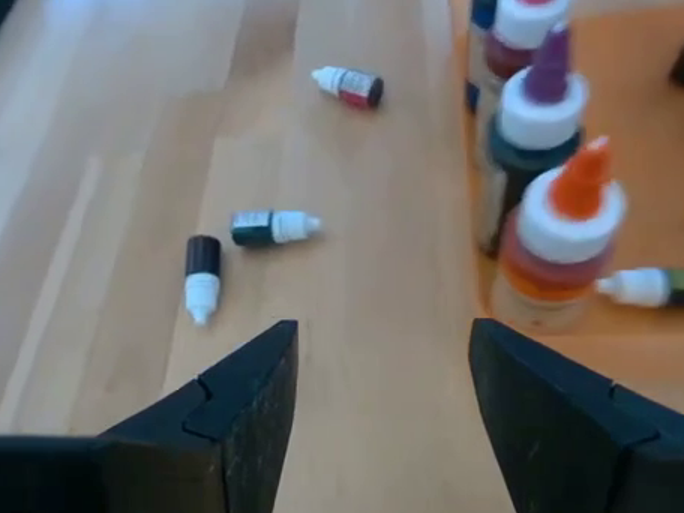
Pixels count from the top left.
From the viewpoint of this photo, the point at (14,372) is 25.8 cm away.
From the viewpoint of this photo, the point at (374,270) is 25.6 cm away.
From the viewpoint of this photo, the point at (579,410) is 6.5 cm away.
From the viewpoint of this photo, the point at (171,420) is 6.1 cm away.
From the viewpoint of this photo, the point at (324,90) is 32.7 cm away.
From the viewpoint of this photo, the point at (59,266) is 28.9 cm away.
